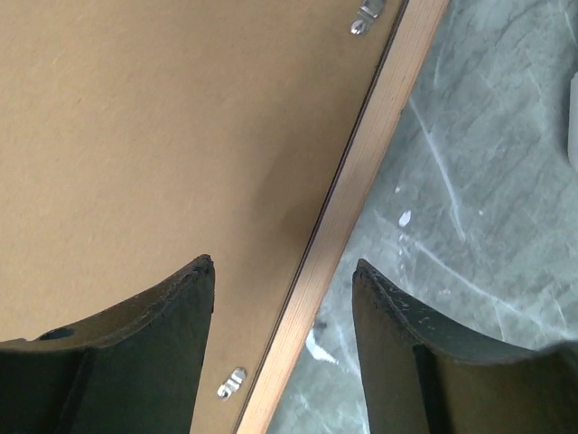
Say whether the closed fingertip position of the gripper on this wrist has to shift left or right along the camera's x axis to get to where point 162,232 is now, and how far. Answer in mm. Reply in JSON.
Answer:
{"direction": "left", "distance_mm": 62}

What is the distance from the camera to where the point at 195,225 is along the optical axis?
19.7 cm

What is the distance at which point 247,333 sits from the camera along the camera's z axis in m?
0.211

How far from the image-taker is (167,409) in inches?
3.76

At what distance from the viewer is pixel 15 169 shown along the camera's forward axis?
0.193m

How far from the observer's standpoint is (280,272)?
0.202m

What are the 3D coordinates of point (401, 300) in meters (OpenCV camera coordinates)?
(0.029, 0.022, 0.100)

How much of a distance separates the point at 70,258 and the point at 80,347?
0.525ft

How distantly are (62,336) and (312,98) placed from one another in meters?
0.141

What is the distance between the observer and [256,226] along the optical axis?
0.647 ft

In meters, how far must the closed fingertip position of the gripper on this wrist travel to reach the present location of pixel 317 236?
0.042

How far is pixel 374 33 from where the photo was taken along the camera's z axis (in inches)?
6.74

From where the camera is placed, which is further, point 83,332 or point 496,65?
point 496,65

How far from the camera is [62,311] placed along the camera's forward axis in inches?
8.26

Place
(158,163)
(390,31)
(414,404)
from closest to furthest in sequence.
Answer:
(414,404) → (390,31) → (158,163)

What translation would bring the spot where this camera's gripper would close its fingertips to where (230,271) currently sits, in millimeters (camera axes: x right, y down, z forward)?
(-28, 10, 53)

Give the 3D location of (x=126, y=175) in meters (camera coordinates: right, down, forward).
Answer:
(-0.079, -0.020, 0.192)

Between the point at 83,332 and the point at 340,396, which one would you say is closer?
the point at 83,332

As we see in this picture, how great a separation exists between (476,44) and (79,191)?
0.659 ft

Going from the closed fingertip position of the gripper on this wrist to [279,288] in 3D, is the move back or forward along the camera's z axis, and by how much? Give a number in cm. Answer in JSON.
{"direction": "forward", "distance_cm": 5.5}

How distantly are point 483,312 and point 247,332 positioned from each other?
0.128m

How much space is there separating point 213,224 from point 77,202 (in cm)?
6.9

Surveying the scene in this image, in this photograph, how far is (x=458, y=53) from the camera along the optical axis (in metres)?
0.175

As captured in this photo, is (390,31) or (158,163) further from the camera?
(158,163)

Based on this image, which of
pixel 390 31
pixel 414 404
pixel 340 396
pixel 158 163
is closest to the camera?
pixel 414 404

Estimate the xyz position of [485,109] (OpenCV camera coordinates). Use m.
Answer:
(0.092, -0.050, 0.180)

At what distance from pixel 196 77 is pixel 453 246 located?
0.151 meters
